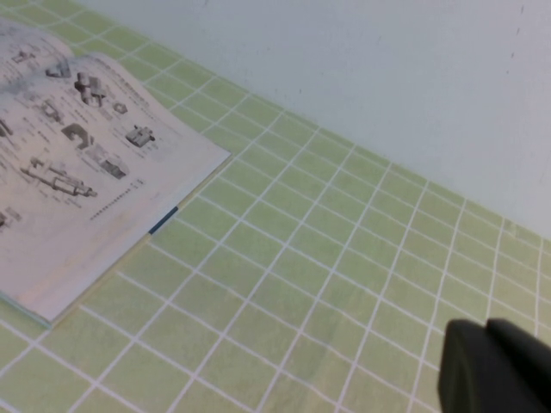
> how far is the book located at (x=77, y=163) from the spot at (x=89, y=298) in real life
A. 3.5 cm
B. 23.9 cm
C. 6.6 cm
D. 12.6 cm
D.
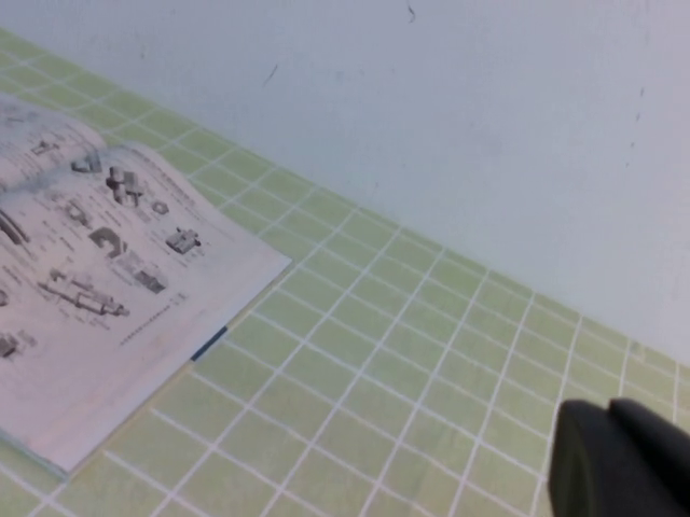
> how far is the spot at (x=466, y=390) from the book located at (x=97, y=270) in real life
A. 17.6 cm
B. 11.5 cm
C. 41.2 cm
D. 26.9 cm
D.
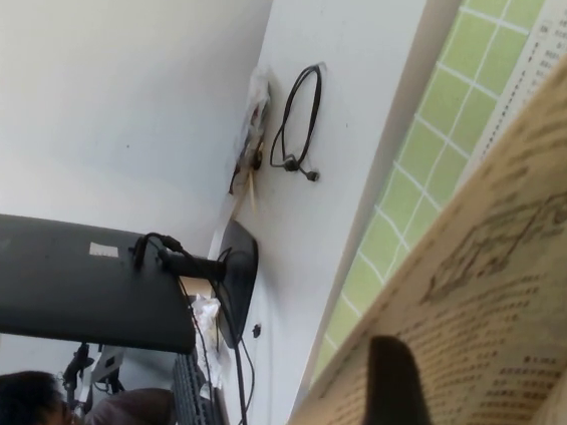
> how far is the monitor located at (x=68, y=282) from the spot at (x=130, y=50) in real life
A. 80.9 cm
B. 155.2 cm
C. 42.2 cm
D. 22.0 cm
C.
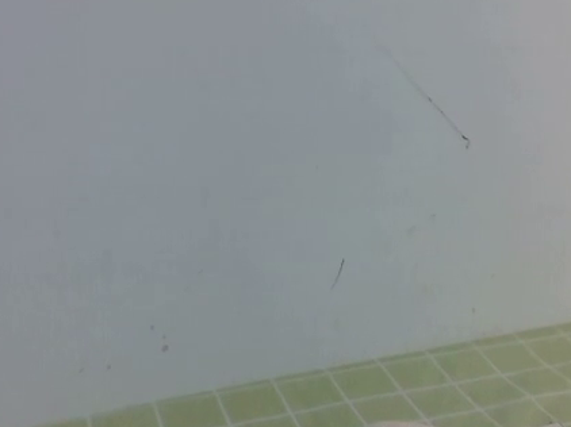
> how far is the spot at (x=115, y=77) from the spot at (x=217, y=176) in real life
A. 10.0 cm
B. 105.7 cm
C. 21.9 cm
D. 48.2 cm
A.
